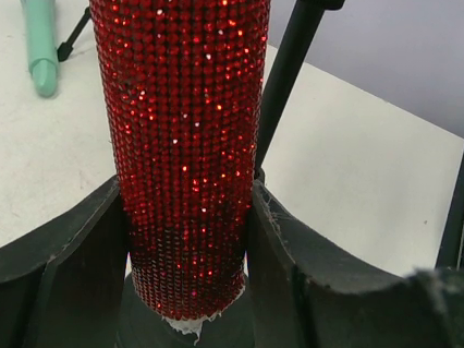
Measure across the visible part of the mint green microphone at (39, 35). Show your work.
True size ≈ 3.2 cm
Opposite edges: (26, 36), (54, 35)
Size in pixels = √((54 - 26)² + (36 - 35)²) = 28 px
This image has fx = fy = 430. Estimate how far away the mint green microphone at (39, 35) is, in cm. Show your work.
Depth = focal length · true size / size in pixels = 430 · 3.2 / 28 = 49.1 cm
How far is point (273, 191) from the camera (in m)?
0.417
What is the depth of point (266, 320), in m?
0.096
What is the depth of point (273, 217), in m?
0.105
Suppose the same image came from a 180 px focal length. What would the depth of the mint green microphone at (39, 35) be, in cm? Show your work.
Depth = focal length · true size / size in pixels = 180 · 3.2 / 28 = 20.6 cm
